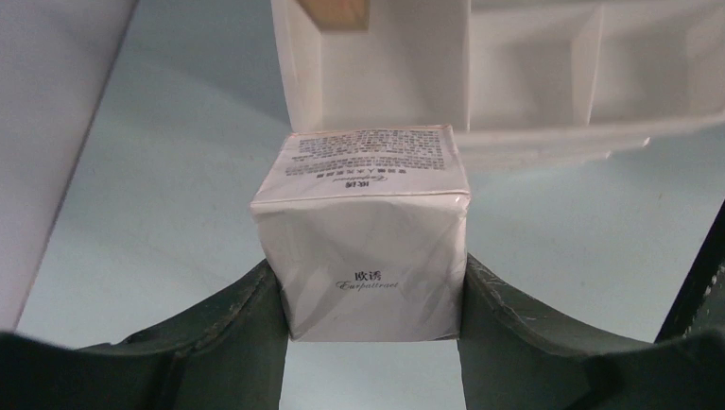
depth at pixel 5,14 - 40.6 centimetres
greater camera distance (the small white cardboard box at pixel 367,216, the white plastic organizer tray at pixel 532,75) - the white plastic organizer tray
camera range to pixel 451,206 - 10.1 centimetres
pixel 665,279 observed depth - 40.5 centimetres
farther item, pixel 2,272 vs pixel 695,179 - pixel 2,272
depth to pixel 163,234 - 51.2 centimetres
